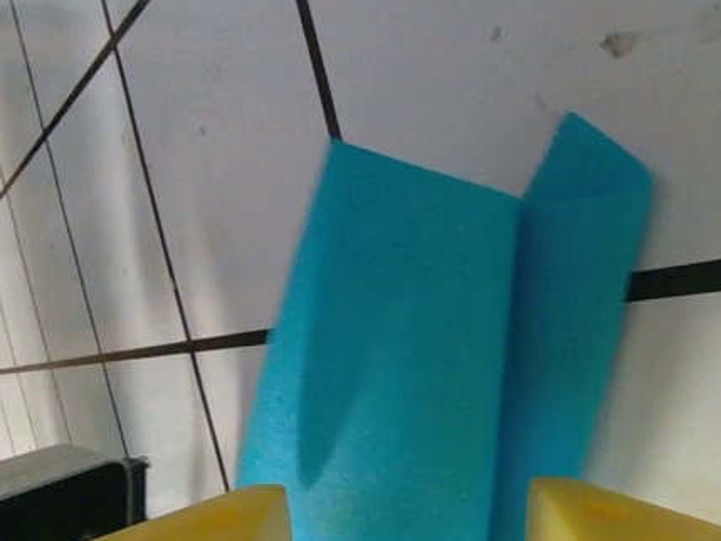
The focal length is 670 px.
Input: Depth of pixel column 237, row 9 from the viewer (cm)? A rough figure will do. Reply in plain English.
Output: Seen from the camera, pixel column 237, row 9 lies at a depth of 15 cm.
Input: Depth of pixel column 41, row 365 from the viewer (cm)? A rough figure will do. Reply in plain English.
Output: Seen from the camera, pixel column 41, row 365 lies at a depth of 39 cm.
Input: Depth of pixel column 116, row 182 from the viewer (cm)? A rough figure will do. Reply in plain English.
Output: Seen from the camera, pixel column 116, row 182 lies at a depth of 24 cm.
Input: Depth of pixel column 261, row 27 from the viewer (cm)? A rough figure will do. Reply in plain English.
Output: Seen from the camera, pixel column 261, row 27 lies at a depth of 15 cm.
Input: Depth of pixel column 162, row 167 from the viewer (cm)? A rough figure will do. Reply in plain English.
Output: Seen from the camera, pixel column 162, row 167 lies at a depth of 20 cm.
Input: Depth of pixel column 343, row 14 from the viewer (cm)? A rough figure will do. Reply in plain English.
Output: Seen from the camera, pixel column 343, row 14 lies at a depth of 13 cm.
